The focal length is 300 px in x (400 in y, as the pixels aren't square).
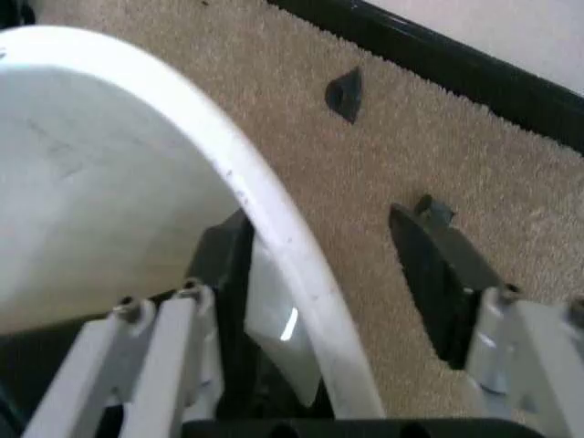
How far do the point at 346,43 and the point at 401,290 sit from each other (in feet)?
0.730

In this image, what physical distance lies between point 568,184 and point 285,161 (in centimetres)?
28.4

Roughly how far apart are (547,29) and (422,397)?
258 mm

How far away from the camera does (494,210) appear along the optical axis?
29.3 cm

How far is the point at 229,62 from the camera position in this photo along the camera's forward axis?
38.6 cm

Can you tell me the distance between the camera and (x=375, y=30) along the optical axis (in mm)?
311

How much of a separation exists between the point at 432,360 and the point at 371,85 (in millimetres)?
233

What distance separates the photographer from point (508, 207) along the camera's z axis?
28.9cm

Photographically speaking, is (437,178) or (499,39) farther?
(437,178)

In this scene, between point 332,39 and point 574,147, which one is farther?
point 332,39

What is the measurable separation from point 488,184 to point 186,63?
38.3 cm

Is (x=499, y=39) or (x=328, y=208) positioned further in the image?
(x=328, y=208)

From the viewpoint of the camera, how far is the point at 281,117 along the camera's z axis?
0.364m

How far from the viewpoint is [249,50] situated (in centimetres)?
38.0

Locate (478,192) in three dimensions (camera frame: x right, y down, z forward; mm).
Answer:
(194, -23, 298)

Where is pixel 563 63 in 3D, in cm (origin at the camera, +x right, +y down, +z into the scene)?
(21.4, -9.2, 22.7)

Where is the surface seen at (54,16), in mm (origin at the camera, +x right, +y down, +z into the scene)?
(-379, -249, 472)

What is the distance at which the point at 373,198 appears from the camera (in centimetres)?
32.6

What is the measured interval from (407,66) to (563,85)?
134mm

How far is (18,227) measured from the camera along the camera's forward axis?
153 millimetres

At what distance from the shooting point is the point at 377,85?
336 mm
